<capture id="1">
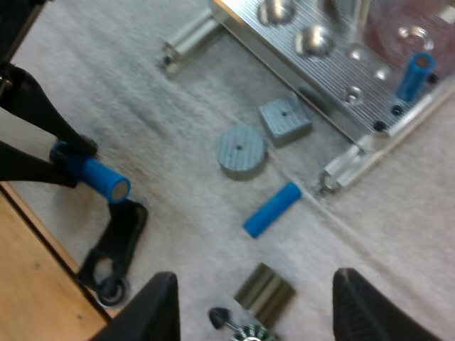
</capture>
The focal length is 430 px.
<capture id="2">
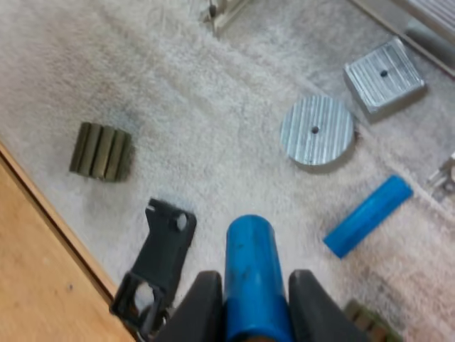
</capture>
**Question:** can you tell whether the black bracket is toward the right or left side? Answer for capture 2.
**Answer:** left

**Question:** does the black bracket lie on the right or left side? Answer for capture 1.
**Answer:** left

